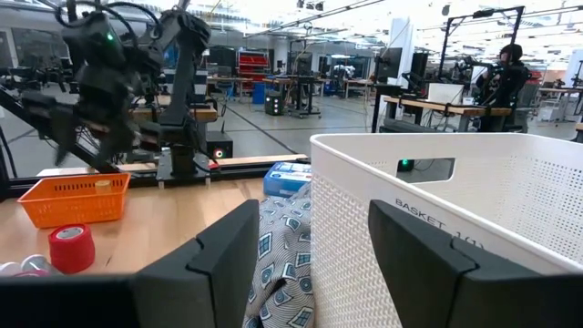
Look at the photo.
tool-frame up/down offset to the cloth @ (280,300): 13.6 cm down
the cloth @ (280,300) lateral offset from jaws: 1.9 cm to the left
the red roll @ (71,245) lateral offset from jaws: 29.9 cm to the left
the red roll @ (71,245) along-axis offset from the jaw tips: 22.5 cm
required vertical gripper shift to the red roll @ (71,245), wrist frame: 18.3 cm down
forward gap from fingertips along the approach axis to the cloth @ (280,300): 9.1 cm
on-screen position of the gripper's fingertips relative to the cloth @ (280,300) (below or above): above
